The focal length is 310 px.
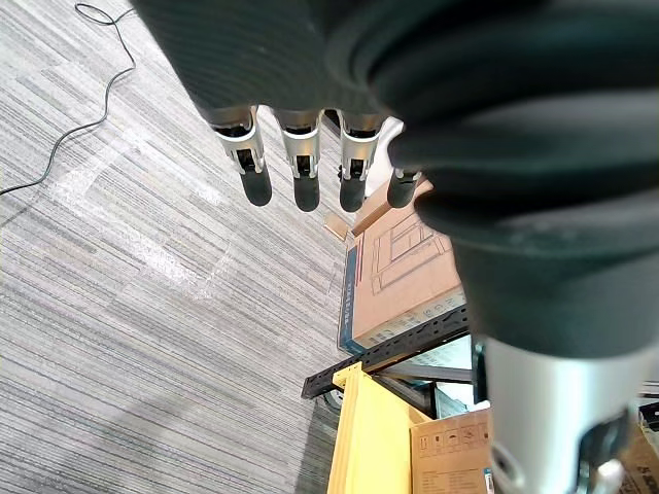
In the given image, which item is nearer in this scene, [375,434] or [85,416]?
[85,416]

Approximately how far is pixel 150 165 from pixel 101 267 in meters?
0.344

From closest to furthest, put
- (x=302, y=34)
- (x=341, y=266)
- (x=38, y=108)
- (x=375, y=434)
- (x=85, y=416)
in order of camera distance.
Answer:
(x=302, y=34) < (x=85, y=416) < (x=375, y=434) < (x=38, y=108) < (x=341, y=266)

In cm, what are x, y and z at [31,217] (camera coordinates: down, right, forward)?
(-7.5, -58.9, 58.9)

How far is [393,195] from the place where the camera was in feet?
0.524

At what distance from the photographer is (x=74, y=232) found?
628 millimetres

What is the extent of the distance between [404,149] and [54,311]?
0.698m

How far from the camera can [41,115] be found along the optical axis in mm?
703

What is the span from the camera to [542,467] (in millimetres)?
60

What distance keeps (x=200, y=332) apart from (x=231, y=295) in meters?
0.129

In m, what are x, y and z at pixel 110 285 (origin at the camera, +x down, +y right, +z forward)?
(0.057, -0.447, 0.609)

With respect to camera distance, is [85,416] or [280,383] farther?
[280,383]

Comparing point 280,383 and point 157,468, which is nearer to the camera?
point 157,468

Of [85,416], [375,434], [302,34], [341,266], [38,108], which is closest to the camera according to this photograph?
[302,34]

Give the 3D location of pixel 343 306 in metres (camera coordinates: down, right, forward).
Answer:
(0.164, 0.021, 1.014)

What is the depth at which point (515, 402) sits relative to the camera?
0.199 feet

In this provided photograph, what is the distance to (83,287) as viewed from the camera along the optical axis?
57.7 cm

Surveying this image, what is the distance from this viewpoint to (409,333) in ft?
2.011

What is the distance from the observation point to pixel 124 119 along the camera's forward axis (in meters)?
0.850

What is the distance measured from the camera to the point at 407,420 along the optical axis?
0.646 m

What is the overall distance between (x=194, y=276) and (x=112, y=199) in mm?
255

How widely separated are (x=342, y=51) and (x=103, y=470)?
2.137 feet

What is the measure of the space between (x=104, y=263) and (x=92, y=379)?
231 millimetres
